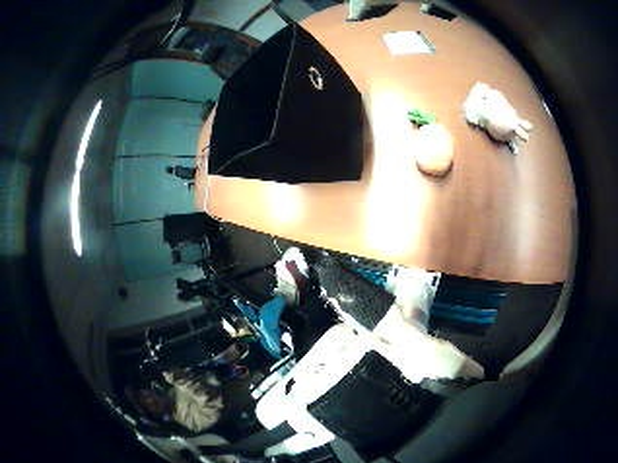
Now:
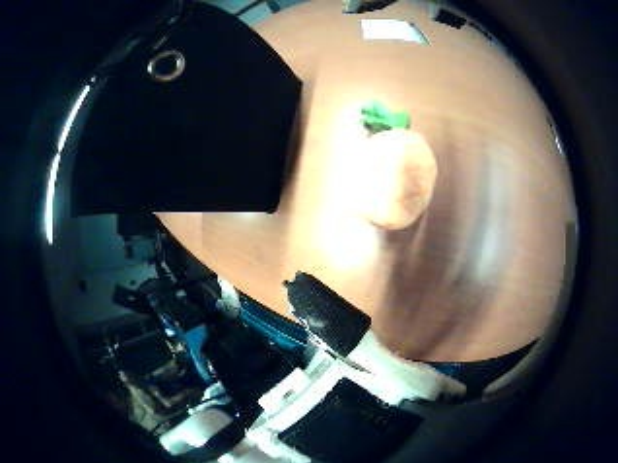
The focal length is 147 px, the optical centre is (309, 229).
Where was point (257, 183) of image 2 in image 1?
[355, 158]
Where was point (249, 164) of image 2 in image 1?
[352, 145]
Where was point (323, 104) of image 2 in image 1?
[381, 108]
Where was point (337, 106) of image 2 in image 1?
[391, 110]
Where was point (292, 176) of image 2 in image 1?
[369, 156]
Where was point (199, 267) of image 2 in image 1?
[247, 266]
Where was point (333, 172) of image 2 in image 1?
[397, 150]
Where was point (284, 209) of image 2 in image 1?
[367, 177]
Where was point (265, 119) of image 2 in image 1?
[354, 119]
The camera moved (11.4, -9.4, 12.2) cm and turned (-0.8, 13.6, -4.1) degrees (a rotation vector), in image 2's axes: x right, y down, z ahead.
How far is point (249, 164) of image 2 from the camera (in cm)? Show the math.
In image 1: (352, 145)
Lens distortion: too large to triangulate
Estimated depth ≈ 17.4 cm
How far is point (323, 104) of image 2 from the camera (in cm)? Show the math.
In image 1: (381, 108)
Lens distortion: too large to triangulate
Estimated depth ≈ 20.1 cm
